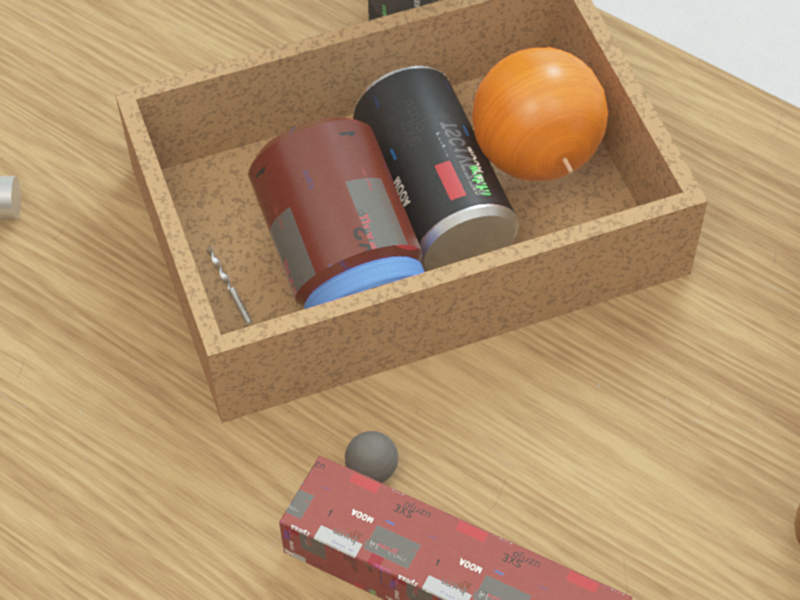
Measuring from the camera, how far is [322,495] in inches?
36.39

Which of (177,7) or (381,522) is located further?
(177,7)

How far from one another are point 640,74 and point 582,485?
310mm

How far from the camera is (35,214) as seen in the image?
1080mm

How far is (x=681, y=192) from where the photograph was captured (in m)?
0.993

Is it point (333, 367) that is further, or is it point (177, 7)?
point (177, 7)

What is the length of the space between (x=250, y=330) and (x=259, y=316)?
0.091 m

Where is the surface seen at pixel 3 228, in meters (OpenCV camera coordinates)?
(-0.249, -0.045, 1.074)

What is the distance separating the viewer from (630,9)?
2170mm

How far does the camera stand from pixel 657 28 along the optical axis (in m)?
2.152

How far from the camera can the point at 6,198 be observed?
3.469 feet

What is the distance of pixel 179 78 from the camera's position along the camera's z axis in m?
1.042

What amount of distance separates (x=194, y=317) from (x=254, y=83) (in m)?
0.184

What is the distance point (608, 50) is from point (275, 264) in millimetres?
243

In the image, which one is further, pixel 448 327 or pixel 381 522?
pixel 448 327

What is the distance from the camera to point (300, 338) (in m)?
0.951

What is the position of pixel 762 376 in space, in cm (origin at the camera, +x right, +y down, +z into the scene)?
(21.4, 4.5, 100.8)

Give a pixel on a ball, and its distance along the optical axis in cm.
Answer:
(372, 455), 94.9 cm
